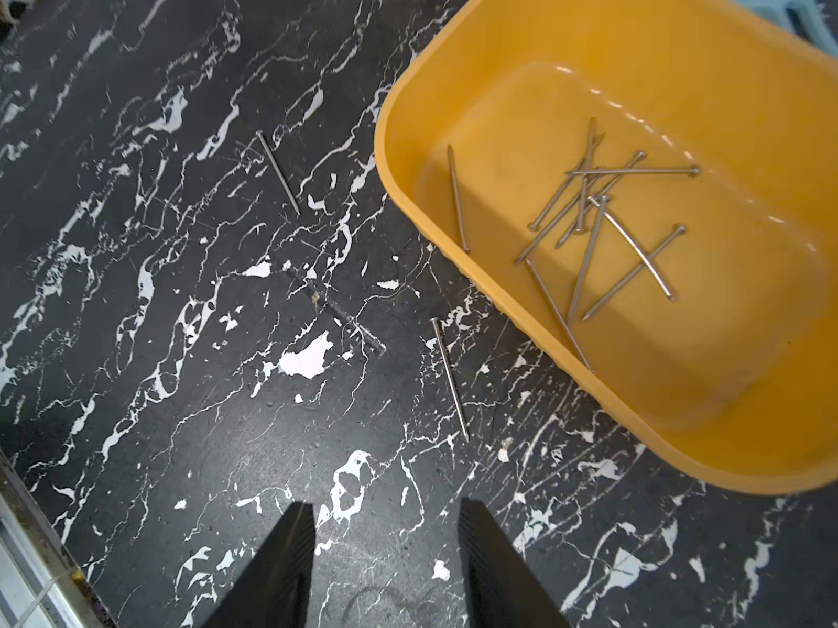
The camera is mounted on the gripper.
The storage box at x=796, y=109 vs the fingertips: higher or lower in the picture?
The storage box at x=796, y=109 is higher in the picture.
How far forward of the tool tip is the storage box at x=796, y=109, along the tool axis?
5.0 inches ahead.
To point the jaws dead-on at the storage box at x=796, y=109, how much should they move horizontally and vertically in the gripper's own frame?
Move 7.5 inches right and 3.8 inches up.
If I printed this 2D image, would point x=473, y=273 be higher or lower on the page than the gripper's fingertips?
In the 2D image, point x=473, y=273 appears higher than the gripper's fingertips.
